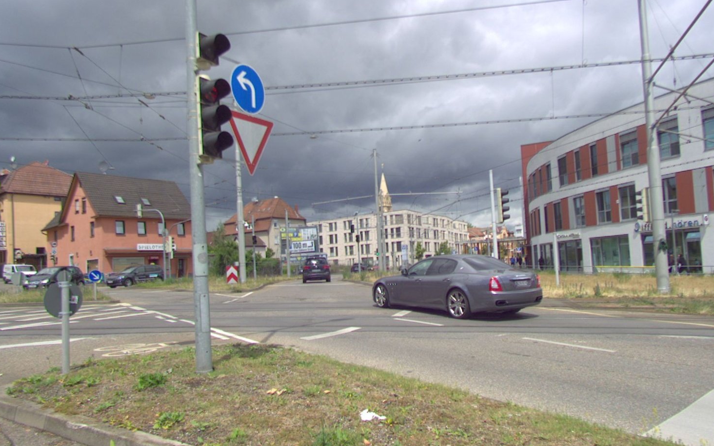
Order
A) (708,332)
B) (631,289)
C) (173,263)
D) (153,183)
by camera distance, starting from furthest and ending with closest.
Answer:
(153,183) > (173,263) > (631,289) > (708,332)

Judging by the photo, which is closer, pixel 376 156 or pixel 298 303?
pixel 298 303

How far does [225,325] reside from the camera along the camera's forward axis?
37.0ft

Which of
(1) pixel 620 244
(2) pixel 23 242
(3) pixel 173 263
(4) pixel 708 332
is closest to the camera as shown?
(4) pixel 708 332

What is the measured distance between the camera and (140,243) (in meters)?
48.4

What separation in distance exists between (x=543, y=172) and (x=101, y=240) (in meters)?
43.8

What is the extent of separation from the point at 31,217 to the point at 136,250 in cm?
2654

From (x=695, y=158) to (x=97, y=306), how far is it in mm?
36463

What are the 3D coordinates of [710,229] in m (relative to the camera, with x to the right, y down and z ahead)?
(23.32, 0.42, 32.25)

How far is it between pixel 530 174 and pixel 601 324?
158 feet

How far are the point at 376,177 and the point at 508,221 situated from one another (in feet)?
81.1

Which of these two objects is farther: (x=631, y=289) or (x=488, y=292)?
(x=631, y=289)

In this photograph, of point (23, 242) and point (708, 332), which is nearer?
point (708, 332)

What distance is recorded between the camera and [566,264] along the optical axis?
45.9 metres

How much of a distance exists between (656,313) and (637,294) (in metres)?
7.11

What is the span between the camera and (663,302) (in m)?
14.0

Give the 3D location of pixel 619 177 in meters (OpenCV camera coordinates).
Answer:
(20.70, -3.50, 38.61)

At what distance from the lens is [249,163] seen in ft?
19.7

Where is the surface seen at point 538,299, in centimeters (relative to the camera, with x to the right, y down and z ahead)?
(366, 151, 980)

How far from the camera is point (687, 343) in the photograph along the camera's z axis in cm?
789

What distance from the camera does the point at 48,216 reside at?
6468 centimetres

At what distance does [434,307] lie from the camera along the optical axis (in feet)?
37.8

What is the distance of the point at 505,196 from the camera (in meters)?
16.2
